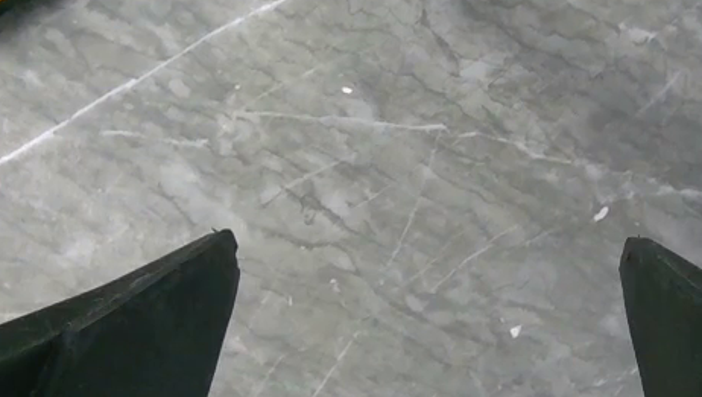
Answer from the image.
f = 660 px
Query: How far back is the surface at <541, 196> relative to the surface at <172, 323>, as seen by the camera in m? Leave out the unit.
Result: 0.173
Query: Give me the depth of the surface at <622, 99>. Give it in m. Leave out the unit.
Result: 0.288
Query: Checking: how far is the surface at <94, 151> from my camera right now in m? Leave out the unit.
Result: 0.311
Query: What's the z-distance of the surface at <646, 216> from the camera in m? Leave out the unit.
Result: 0.292
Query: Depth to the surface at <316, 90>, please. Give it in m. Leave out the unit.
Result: 0.300
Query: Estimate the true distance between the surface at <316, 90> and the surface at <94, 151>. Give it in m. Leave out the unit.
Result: 0.102
